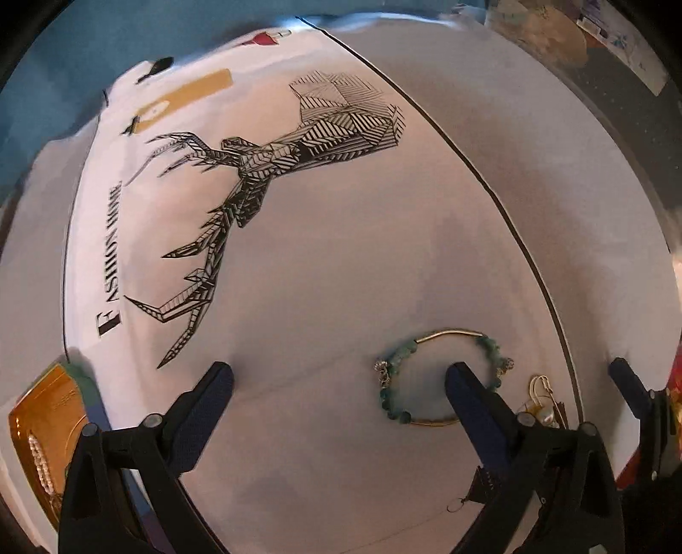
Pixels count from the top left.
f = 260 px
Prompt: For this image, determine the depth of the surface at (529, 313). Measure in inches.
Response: 4.7 in

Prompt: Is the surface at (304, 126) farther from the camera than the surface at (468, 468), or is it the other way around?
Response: the surface at (304, 126)

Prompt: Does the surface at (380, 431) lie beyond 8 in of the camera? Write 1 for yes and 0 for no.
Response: 0

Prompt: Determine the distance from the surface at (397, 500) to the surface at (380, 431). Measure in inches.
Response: 1.6 in

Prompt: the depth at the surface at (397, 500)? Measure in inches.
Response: 3.7 in

